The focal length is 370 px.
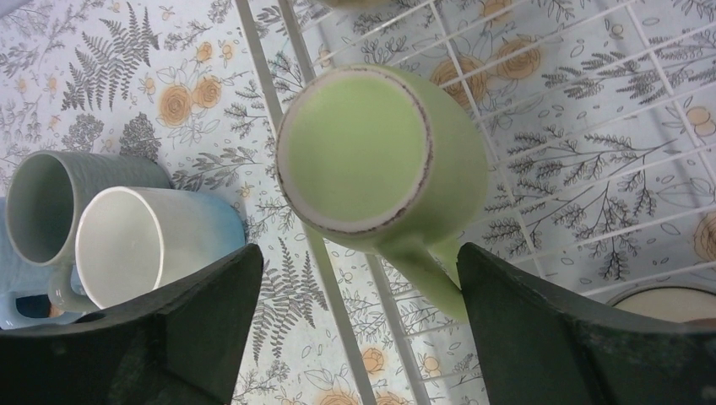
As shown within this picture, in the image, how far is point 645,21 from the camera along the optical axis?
0.213m

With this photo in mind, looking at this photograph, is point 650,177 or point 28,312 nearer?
point 650,177

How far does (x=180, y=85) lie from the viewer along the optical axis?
34.3 cm

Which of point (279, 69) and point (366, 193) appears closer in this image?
point (366, 193)

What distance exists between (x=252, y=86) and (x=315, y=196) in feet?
0.770

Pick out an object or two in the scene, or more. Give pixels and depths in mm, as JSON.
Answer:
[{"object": "green mug", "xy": [380, 160], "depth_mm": 112}, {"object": "rack", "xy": [392, 306], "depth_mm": 260}]

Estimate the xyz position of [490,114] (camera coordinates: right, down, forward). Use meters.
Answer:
(0.086, -0.062, 0.242)

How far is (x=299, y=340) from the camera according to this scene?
0.294 metres

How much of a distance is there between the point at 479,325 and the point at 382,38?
0.224 m

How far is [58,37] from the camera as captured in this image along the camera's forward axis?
410mm

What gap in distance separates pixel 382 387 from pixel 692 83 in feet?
0.897

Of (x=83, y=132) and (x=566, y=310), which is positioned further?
(x=83, y=132)

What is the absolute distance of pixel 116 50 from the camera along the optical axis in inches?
14.79

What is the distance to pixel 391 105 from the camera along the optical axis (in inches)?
4.34

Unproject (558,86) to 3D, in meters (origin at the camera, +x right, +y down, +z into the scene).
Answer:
(0.124, -0.076, 0.228)

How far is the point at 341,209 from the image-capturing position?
0.373 ft

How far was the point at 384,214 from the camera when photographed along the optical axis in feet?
0.360

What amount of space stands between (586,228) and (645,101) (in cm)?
8.1
